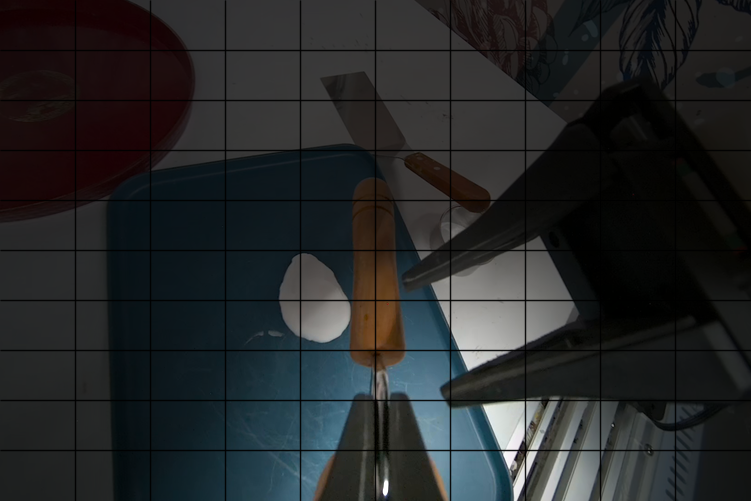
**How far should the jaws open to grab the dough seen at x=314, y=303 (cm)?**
5.5 cm

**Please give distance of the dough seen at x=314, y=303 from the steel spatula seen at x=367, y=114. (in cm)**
26.5 cm

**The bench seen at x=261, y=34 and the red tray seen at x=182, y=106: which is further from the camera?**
The bench

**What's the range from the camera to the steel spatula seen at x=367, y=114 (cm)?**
43.1 cm

